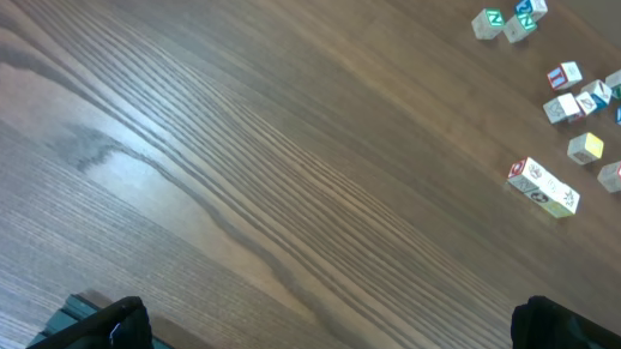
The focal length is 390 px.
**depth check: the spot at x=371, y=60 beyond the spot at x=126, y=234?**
yes

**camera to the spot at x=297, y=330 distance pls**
approximately 37.8 centimetres

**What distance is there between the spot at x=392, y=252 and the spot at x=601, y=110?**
approximately 44.0 centimetres

